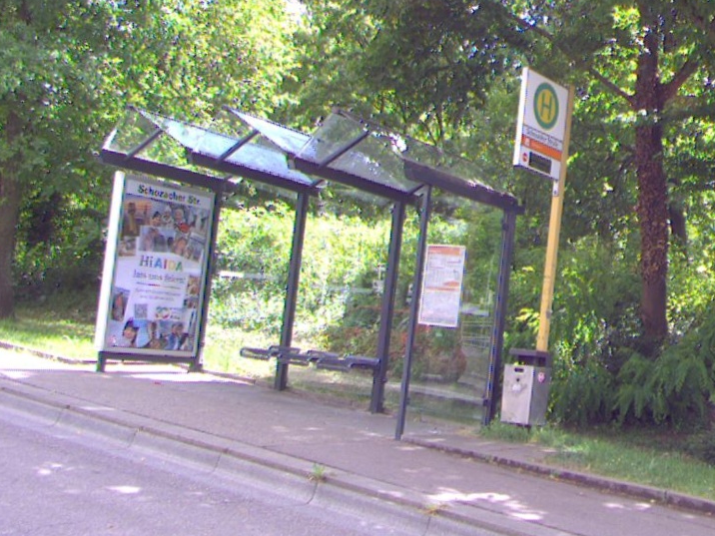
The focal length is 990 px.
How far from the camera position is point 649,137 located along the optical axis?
42.6 feet

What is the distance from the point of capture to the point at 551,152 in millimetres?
9639

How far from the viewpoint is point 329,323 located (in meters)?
17.5

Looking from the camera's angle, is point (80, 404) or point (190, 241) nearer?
point (80, 404)

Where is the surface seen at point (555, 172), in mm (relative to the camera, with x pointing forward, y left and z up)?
(9746, -1981, 934)

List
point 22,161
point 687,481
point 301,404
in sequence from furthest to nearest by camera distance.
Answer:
point 22,161
point 301,404
point 687,481

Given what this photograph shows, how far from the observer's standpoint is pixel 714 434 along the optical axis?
935cm

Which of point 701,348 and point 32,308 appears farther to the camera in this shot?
point 32,308

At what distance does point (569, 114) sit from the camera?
9.81 meters

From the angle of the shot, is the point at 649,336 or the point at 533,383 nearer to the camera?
the point at 533,383

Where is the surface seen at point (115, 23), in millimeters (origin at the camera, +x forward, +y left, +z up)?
(16707, 3588, 3638)

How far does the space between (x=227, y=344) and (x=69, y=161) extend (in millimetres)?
4036

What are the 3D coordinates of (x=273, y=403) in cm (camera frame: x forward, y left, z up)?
(1085, 83, -139)

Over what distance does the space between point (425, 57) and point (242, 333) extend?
6.70 m

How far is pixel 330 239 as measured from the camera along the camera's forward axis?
68.9 ft

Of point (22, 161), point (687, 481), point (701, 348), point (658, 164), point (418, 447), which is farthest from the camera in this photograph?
point (22, 161)

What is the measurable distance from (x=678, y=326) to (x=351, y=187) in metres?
6.76

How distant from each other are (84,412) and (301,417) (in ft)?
6.73

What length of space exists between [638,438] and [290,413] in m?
4.07

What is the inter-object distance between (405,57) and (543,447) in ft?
20.4

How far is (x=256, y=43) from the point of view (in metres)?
23.4

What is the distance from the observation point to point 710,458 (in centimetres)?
921

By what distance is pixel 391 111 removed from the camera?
3768cm
